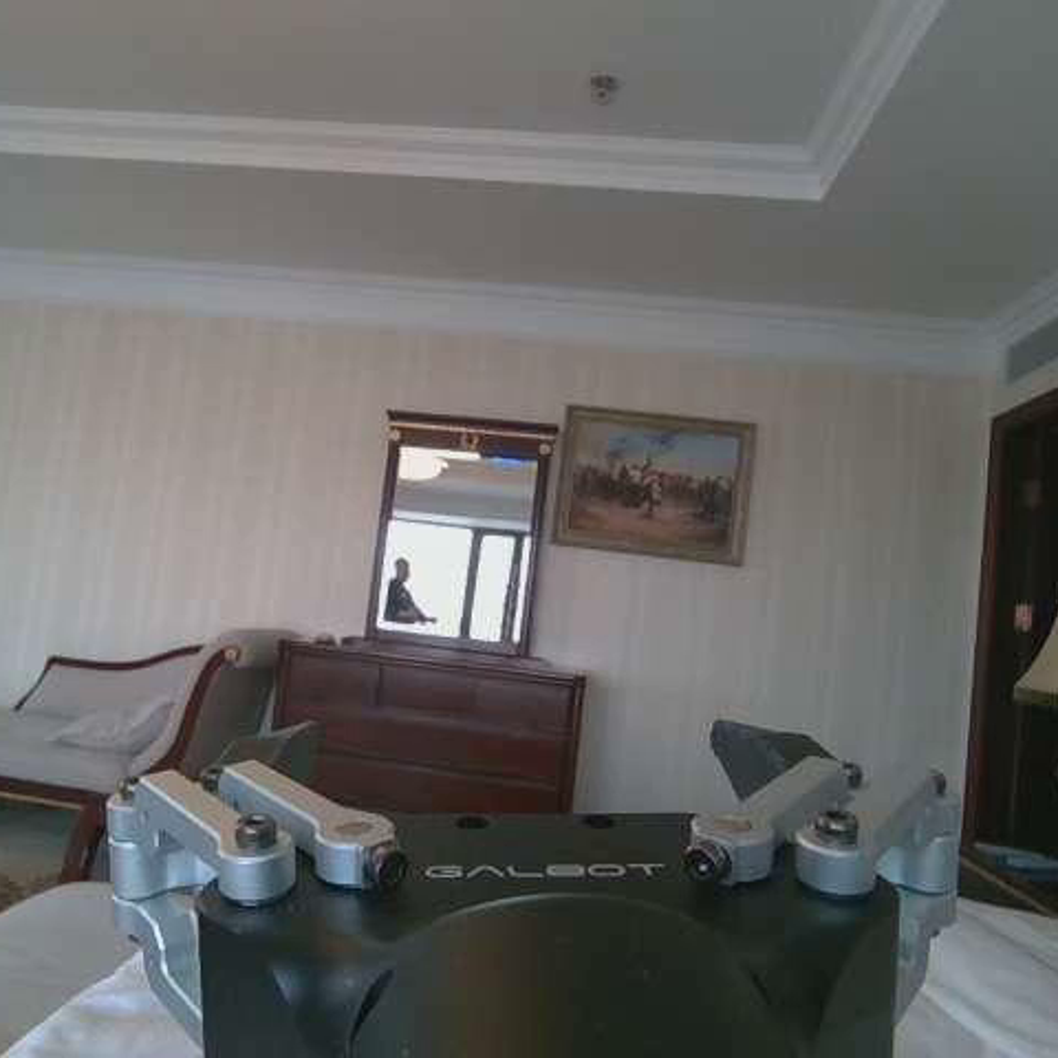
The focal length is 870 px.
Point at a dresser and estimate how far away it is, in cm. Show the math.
Position in the image: (435, 730)
Opposite edges: (274, 714), (576, 746)
Apparent span = √((576 − 274)² + (746 − 714)²) = 304 px
Actual span ≈ 112.9 cm
Depth = focal length × actual span ÷ apparent span = 870 × 112.9 ÷ 304 = 323.1 cm
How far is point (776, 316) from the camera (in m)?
3.67
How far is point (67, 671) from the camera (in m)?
3.75
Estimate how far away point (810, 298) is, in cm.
353.1
